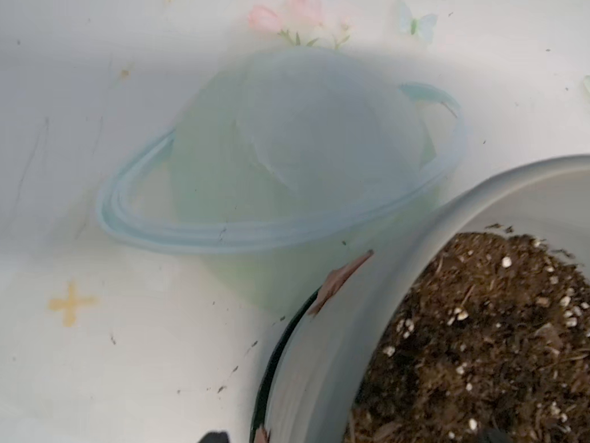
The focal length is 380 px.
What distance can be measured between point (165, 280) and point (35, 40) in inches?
6.64

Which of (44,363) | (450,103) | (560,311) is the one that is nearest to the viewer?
(560,311)

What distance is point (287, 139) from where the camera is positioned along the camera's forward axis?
11.07 inches

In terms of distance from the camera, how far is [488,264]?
0.542 ft

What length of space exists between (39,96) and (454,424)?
0.294 metres

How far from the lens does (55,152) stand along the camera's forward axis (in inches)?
10.27

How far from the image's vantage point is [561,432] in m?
0.159

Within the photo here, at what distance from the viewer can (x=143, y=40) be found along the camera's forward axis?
11.19 inches

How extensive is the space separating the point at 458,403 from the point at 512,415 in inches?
1.02

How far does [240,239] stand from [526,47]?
31.3 cm

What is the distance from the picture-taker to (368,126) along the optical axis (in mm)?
292

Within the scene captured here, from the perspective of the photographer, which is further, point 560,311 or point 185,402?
point 185,402

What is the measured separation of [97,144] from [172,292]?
3.98 inches

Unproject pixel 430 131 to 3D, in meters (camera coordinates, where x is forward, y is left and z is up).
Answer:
(0.299, -0.112, 0.068)

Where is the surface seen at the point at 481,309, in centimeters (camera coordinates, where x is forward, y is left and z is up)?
(16.4, -8.6, -3.8)

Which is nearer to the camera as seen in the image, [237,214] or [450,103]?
[237,214]

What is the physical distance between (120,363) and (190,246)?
72 millimetres

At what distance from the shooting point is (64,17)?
0.921 ft

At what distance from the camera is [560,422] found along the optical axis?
159 millimetres

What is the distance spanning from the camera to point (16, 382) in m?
0.233

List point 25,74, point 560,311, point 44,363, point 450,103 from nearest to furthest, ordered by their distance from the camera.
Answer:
1. point 560,311
2. point 44,363
3. point 25,74
4. point 450,103

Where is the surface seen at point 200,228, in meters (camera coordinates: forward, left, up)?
(0.261, 0.058, -0.004)

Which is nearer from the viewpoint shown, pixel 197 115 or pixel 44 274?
pixel 44 274
